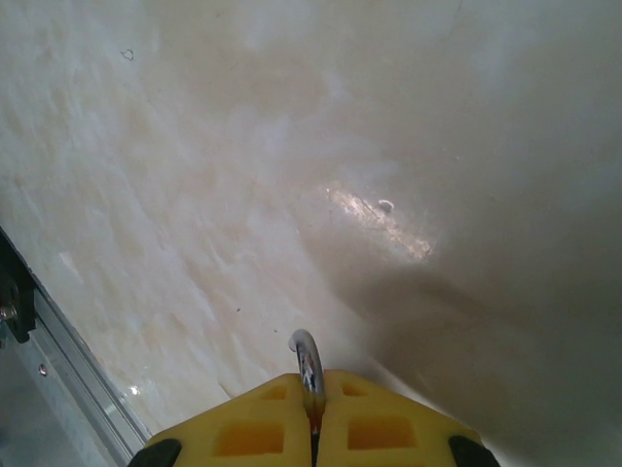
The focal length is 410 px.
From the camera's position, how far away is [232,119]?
113 mm

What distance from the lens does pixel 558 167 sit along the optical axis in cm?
6.8

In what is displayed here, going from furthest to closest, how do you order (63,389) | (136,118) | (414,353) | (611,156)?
(63,389), (136,118), (414,353), (611,156)

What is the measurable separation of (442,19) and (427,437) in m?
0.072

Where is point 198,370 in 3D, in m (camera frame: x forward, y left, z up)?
(0.158, 0.045, -0.055)

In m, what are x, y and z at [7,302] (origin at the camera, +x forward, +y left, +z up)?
(0.294, 0.226, -0.052)

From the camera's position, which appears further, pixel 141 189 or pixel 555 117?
pixel 141 189

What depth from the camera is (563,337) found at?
0.073 m

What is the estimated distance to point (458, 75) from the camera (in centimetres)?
7.4

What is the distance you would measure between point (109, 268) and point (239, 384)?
3.52 inches

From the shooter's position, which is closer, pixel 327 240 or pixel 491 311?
pixel 491 311

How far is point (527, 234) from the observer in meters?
0.073

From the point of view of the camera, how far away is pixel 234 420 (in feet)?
0.228

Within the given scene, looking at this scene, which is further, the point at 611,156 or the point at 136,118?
the point at 136,118

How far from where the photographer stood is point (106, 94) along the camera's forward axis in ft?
0.496

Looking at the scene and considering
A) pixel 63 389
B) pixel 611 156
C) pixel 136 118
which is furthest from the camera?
pixel 63 389

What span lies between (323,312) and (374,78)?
0.195ft

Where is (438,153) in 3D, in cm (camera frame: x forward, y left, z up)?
(8.0, -2.5, 1.6)

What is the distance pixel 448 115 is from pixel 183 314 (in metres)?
0.121

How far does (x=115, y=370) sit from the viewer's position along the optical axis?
0.215 meters

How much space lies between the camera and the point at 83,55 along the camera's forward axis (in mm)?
154
